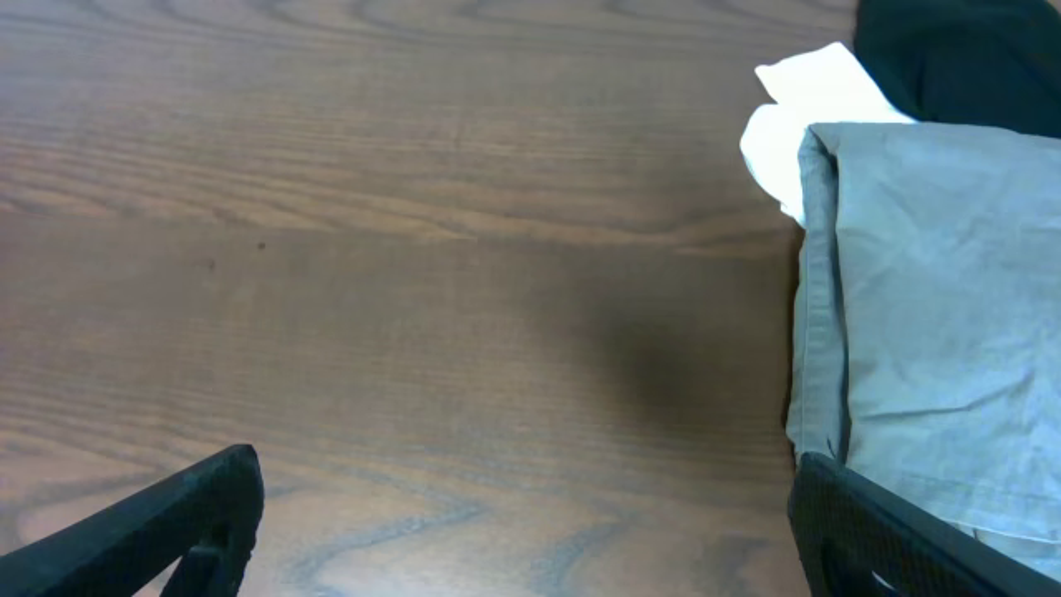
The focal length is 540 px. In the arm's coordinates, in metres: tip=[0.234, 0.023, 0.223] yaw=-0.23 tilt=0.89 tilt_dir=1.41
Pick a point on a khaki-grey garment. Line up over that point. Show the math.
Khaki-grey garment: pixel (930, 292)
Spot straight below the gripper: (557, 540)
Gap right in the picture ≈ 0.209 m
Gap up in the picture ≈ 0.124 m
Picture right, in the arm's axes = (cos(yaw), sin(yaw)) = (cos(-0.23), sin(-0.23)) = (0.974, -0.228)
Picture up, in the arm's axes = (-sin(yaw), cos(yaw)) = (0.228, 0.974)
Move = gap right × picture right + gap up × picture up = 0.209 × (0.974, -0.228) + 0.124 × (0.228, 0.974) = (0.232, 0.073) m
New position = tip + move = (0.234, 0.023) + (0.232, 0.073) = (0.466, 0.096) m
Length of the move = √(0.232² + 0.073²) = 0.243 m
Already lined up (within 0.02 m)? 0.243 ≥ 0.02, so no
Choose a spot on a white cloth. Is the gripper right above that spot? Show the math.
White cloth: pixel (819, 85)
Spot straight below the gripper: (557, 540)
Gap right in the picture ≈ 0.212 m
Gap up in the picture ≈ 0.327 m
Picture right, in the arm's axes = (cos(yaw), sin(yaw)) = (cos(-0.23), sin(-0.23)) = (0.974, -0.228)
Picture up, in the arm's axes = (-sin(yaw), cos(yaw)) = (0.228, 0.974)
Move = gap right × picture right + gap up × picture up = 0.212 × (0.974, -0.228) + 0.327 × (0.228, 0.974) = (0.281, 0.270) m
New position = tip + move = (0.234, 0.023) + (0.281, 0.270) = (0.515, 0.293) m
Length of the move = √(0.281² + 0.270²) = 0.390 m
Lined up (within 0.02 m)? 0.390 ≥ 0.02, so no
